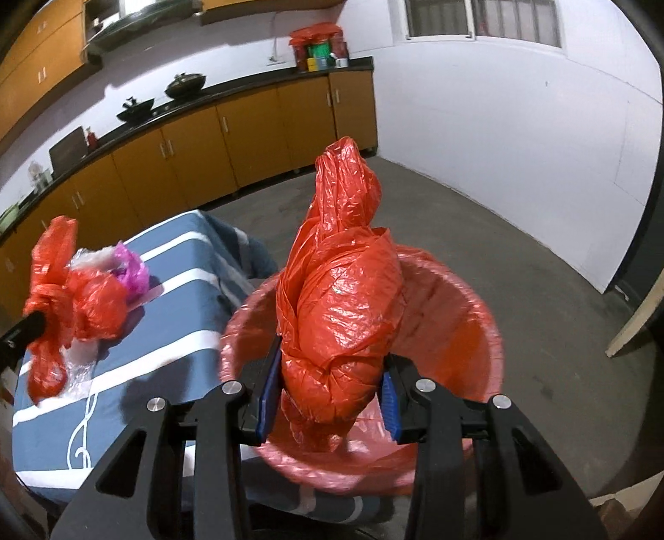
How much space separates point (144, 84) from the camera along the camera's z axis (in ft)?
3.98

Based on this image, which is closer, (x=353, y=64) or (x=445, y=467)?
(x=445, y=467)

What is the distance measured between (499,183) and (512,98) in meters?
0.47

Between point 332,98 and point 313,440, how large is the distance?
194.4 centimetres

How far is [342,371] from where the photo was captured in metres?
0.08

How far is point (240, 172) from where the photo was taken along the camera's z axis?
159.7 cm

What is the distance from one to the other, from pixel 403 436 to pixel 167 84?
2332mm

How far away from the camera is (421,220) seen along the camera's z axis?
4.037ft

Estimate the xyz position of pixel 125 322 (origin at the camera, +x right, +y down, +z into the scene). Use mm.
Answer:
(-297, 75, 283)

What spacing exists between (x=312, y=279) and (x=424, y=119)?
1699 millimetres

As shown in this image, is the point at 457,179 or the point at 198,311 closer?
the point at 198,311

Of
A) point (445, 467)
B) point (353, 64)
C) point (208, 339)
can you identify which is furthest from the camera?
point (353, 64)

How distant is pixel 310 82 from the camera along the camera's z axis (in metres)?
1.42

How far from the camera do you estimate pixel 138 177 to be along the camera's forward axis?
1.25 m

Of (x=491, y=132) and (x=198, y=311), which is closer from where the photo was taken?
(x=198, y=311)

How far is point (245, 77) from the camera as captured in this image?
159.7 centimetres

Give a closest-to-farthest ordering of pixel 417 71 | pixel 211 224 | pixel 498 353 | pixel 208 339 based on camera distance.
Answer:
pixel 498 353, pixel 208 339, pixel 211 224, pixel 417 71

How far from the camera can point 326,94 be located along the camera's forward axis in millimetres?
1517

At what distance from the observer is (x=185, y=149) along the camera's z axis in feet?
4.34

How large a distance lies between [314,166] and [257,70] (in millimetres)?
1007

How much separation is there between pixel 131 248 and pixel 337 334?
0.57 meters

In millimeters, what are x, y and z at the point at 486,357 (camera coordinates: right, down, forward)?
(143, 81, 203)

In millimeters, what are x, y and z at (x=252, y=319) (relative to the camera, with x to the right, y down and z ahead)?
(-88, 55, 280)
